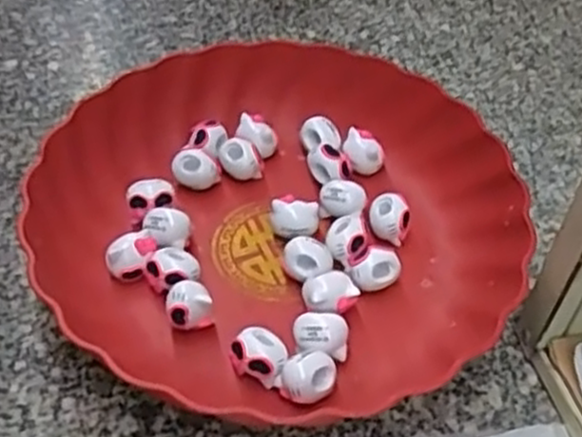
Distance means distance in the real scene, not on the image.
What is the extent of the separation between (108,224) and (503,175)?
209 millimetres

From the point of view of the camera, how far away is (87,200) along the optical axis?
39.3cm

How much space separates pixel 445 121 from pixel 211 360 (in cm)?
19.0

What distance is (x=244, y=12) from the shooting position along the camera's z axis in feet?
1.896

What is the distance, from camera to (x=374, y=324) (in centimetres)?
37.6

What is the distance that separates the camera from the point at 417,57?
547mm

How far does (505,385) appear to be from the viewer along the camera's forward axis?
36.1 cm

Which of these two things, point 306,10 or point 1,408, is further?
point 306,10

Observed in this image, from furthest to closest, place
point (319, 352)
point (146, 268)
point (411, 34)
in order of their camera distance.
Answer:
point (411, 34) > point (146, 268) > point (319, 352)

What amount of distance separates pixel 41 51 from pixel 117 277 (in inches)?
8.82

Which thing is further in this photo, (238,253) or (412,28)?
(412,28)

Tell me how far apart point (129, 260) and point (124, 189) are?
0.161 feet

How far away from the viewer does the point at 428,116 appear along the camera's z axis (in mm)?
439

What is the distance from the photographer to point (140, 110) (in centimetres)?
42.9

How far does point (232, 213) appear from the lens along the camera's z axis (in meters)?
0.426

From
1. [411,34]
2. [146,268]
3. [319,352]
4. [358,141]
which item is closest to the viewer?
[319,352]

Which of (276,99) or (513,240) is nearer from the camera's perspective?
(513,240)

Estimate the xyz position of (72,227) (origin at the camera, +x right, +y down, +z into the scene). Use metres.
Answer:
(-0.109, 0.004, 0.381)

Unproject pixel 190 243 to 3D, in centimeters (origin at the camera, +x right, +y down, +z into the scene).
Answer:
(-5.3, 1.3, 40.1)

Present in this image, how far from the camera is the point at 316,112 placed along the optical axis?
464mm

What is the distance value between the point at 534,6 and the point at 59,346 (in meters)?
0.453

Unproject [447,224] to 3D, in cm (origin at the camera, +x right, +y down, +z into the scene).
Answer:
(8.8, 0.3, 42.2)

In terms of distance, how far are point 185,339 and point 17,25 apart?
310 mm
